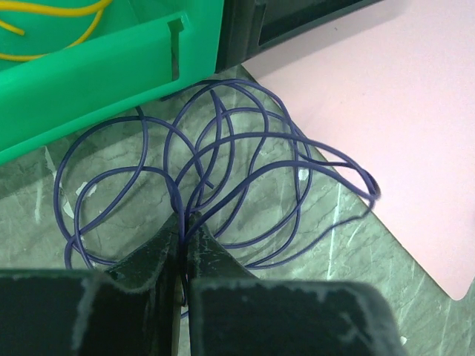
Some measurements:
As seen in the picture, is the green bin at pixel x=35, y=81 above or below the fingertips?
above
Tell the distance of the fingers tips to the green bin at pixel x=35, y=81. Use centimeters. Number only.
8.8
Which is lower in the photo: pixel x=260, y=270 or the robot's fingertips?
pixel x=260, y=270
